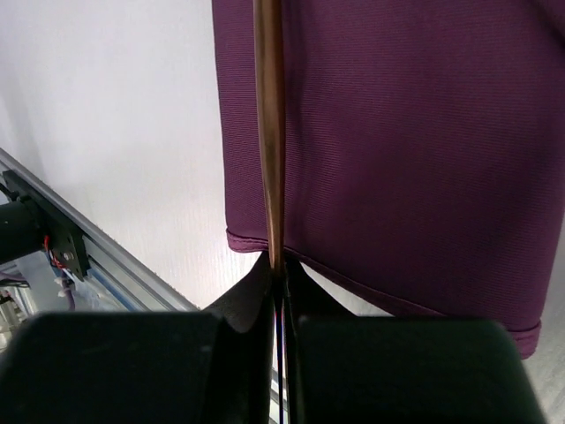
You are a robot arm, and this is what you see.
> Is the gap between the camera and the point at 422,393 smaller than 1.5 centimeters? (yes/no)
no
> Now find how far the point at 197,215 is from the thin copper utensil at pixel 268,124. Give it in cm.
10.6 centimeters
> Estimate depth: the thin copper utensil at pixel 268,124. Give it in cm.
10.2 centimeters
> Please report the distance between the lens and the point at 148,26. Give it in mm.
164 millimeters
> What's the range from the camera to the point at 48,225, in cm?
38.1 centimeters
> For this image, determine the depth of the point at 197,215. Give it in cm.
19.5 centimeters
